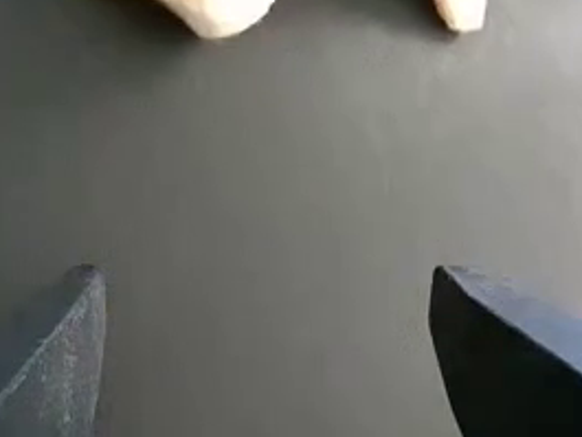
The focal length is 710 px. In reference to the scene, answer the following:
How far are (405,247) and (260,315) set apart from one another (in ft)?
0.152

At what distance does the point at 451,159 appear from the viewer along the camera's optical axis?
19.4cm

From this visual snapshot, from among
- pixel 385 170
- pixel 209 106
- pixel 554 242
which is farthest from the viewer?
pixel 554 242

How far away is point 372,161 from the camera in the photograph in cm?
17.7

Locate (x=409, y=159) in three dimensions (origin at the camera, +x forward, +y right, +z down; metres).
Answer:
(0.185, 0.030, -0.015)

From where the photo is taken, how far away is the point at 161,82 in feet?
0.479

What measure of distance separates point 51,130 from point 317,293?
0.066m

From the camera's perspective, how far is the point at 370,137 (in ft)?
0.586

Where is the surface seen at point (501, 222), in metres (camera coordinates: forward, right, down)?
(0.201, 0.057, 0.001)

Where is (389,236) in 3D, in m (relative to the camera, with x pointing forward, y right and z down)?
(0.175, 0.023, 0.004)

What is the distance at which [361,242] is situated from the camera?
16.9cm

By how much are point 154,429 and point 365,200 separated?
7.4 cm

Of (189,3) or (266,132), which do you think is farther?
(266,132)

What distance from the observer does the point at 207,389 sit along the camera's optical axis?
0.452ft

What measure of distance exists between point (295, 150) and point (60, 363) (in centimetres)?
9.4

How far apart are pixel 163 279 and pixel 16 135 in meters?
0.039

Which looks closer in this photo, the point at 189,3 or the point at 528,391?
the point at 528,391

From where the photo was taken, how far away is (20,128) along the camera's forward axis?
126 mm

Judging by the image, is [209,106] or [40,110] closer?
[40,110]

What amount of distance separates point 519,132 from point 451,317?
12.6 cm

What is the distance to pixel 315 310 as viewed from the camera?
15.7cm

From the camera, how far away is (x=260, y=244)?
0.152 m

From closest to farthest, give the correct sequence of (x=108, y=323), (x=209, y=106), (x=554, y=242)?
(x=108, y=323)
(x=209, y=106)
(x=554, y=242)
